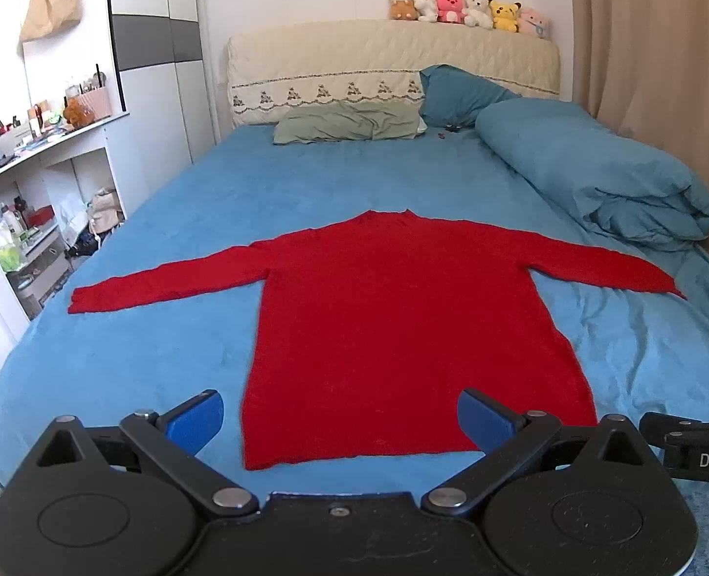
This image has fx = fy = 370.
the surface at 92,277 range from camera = 24.4 inches
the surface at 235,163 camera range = 47.6 inches
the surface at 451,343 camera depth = 18.1 inches
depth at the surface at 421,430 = 14.0 inches
